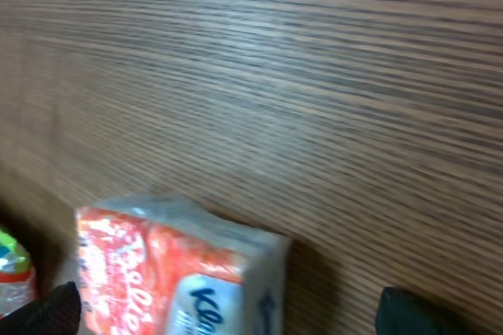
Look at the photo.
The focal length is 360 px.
[request] Is the candy bag at 182,270 leftwards compared to the claw? Answer in JSON.
[reply] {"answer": true}
[request] remaining end effector advance to the candy bag at 182,270, in inches? Answer in JSON.
[reply] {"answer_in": 0.3}
